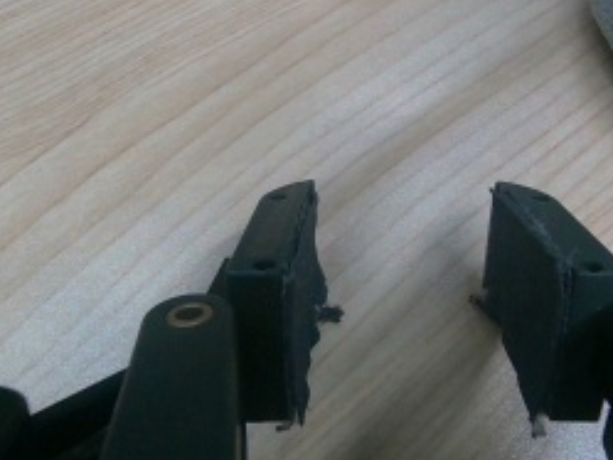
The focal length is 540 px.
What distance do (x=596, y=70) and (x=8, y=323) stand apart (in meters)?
0.147

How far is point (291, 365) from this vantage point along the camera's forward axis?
7.3 cm

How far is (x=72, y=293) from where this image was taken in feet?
0.373

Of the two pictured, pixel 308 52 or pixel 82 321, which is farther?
pixel 308 52

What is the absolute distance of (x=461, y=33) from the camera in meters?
0.136

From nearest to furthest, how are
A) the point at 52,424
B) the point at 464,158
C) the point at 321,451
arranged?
the point at 52,424, the point at 321,451, the point at 464,158

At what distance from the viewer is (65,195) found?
12.3cm

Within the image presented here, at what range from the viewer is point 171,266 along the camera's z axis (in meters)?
0.115

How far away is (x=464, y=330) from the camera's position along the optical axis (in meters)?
0.105

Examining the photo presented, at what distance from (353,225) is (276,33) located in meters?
0.059

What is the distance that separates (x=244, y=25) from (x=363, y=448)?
0.351ft

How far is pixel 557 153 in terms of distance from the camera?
0.393ft

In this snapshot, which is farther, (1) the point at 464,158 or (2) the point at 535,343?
(1) the point at 464,158

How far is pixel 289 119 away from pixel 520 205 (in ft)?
0.211

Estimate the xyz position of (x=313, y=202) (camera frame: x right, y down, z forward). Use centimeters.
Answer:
(0.1, -0.5, 9.3)

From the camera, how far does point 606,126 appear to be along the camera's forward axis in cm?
12.2

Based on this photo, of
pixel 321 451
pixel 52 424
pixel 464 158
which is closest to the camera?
pixel 52 424

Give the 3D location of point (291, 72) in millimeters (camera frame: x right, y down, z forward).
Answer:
(-4, -40, 134)

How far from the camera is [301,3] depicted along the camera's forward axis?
144 mm

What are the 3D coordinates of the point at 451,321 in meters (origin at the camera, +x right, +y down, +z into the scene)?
(0.029, 0.018, 0.105)

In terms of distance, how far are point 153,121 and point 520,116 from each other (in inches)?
3.47

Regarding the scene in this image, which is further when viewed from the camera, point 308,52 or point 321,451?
point 308,52
